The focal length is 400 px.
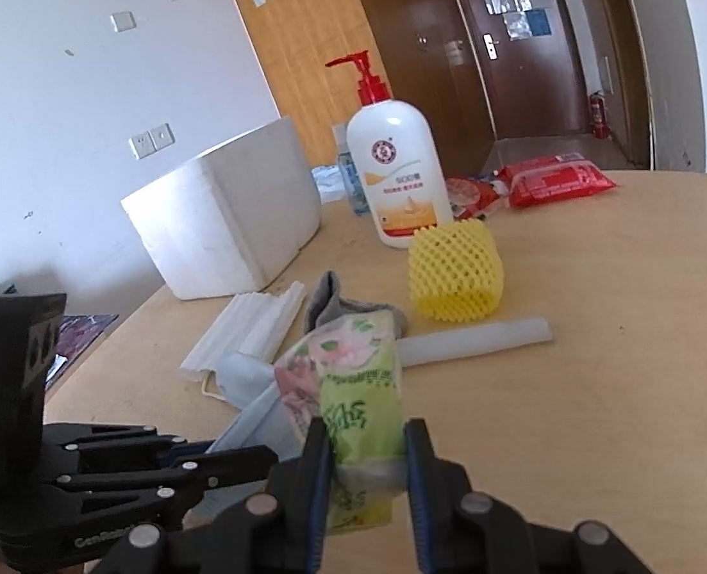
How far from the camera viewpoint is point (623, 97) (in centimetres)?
211.4

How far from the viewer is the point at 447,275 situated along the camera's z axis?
0.268 m

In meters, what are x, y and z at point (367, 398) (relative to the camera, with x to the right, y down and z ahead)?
(0.004, 0.032, 0.110)

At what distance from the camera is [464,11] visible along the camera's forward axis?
3040 millimetres

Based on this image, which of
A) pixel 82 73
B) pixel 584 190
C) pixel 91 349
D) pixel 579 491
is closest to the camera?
pixel 579 491

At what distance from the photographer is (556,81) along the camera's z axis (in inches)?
121.22

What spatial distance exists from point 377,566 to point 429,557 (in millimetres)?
102

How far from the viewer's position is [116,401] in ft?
1.103

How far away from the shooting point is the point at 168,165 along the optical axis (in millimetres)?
1279

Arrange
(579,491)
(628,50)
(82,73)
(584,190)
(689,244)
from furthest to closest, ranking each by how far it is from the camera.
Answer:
(628,50) → (82,73) → (584,190) → (689,244) → (579,491)

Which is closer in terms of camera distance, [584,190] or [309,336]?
[309,336]

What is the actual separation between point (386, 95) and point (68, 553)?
1.241ft

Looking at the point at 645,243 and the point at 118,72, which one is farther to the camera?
the point at 118,72

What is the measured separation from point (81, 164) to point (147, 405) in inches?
42.42

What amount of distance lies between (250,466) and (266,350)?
120 mm

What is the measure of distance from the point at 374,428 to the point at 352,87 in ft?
5.767

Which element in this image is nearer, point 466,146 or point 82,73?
point 82,73

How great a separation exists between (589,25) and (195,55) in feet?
11.007

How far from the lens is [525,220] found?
364 millimetres

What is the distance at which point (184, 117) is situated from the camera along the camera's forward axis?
1.328 meters

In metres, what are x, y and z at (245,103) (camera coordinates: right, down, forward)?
(-0.489, -0.844, 1.605)

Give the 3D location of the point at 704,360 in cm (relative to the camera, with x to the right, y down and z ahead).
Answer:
(20.3, 3.6, 15.7)

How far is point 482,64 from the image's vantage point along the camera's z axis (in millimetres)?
3306
